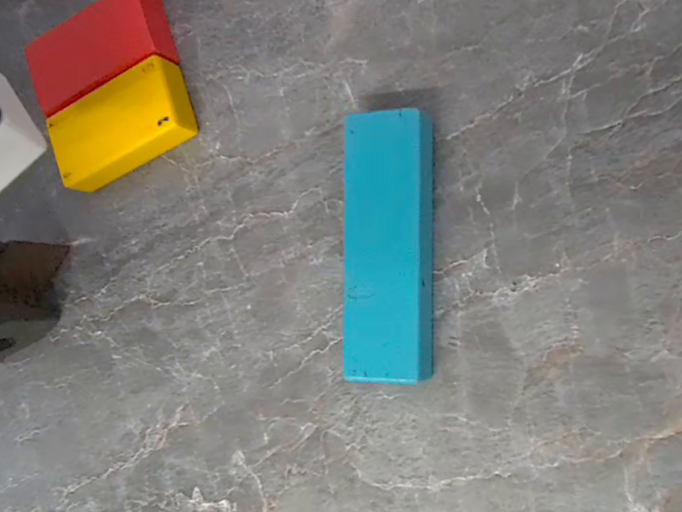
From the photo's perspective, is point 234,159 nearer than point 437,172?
No

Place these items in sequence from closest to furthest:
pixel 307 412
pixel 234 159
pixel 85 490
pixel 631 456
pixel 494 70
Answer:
pixel 631 456, pixel 494 70, pixel 307 412, pixel 234 159, pixel 85 490

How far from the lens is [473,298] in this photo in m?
0.23

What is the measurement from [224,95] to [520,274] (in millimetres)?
137

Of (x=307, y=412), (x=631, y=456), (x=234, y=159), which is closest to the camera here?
(x=631, y=456)

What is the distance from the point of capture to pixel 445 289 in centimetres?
23.8

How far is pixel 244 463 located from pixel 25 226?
5.60 inches

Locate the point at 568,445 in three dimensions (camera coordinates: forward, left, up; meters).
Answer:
(0.215, -0.080, -0.061)

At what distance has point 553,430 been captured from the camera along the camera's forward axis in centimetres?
21.7

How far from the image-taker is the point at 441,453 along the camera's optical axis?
0.23 metres

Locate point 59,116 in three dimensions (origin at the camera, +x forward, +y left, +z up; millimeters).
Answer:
(296, 110, 51)

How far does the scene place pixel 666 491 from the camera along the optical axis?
200mm

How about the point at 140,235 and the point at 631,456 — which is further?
the point at 140,235

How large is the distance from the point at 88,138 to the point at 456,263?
15.6cm

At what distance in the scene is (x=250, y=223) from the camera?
274 millimetres

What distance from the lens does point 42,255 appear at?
0.31m

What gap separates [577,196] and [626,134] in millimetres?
25

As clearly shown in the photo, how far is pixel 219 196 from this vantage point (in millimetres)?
280

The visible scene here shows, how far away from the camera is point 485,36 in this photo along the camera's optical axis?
0.24 m

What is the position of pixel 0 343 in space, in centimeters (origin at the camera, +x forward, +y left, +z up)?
(28.5, 13.1, -3.4)

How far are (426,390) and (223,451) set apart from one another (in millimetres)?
90

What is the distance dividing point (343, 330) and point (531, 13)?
0.12 m

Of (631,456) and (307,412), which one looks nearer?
(631,456)
